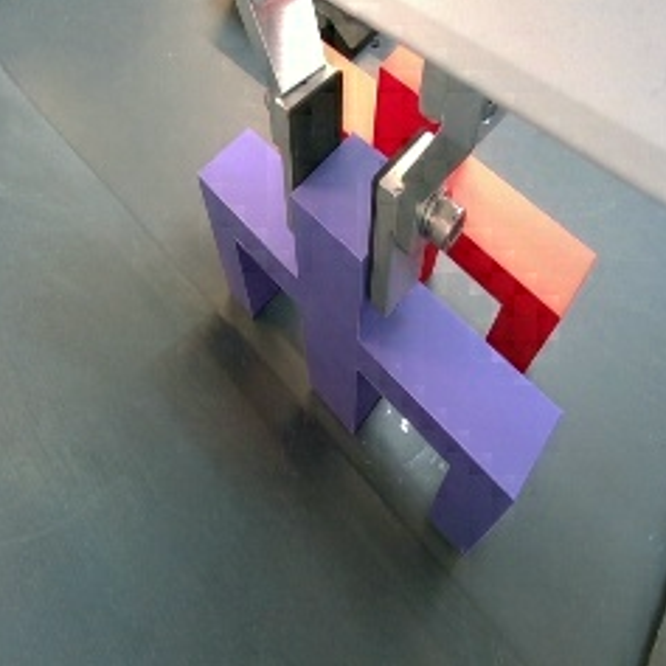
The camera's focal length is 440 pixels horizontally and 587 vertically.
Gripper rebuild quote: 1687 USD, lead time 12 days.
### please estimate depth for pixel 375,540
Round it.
20 centimeters

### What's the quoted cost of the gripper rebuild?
1687 USD

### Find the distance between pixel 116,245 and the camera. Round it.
24 centimeters

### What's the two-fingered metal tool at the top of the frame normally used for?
It's used for gripping and holding parts so they can be moved.

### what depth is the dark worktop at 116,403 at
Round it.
21 centimeters

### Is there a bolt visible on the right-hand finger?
Yes, there's a metal bolt on it.

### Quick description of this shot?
A metal two-finger gripper is around the middle post of a purple block-like part with several legs, with a similar red-orange part behind it on a dark grey surface.

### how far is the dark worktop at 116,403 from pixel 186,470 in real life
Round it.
5 centimeters

